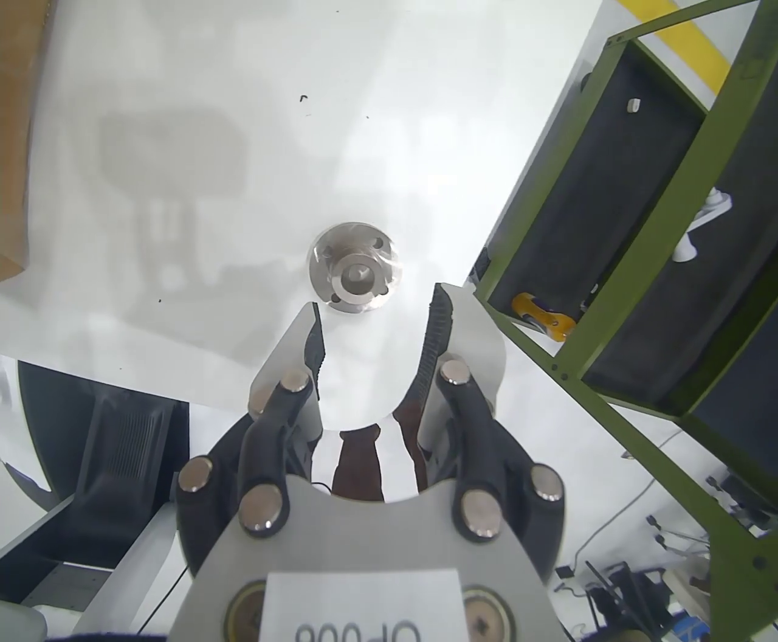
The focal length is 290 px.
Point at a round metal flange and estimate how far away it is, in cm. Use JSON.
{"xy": [355, 268], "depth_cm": 17.5}
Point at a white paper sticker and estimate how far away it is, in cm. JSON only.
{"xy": [406, 605], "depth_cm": 4.5}
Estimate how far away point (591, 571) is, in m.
1.885
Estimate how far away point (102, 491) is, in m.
0.562
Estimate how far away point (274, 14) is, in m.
0.124
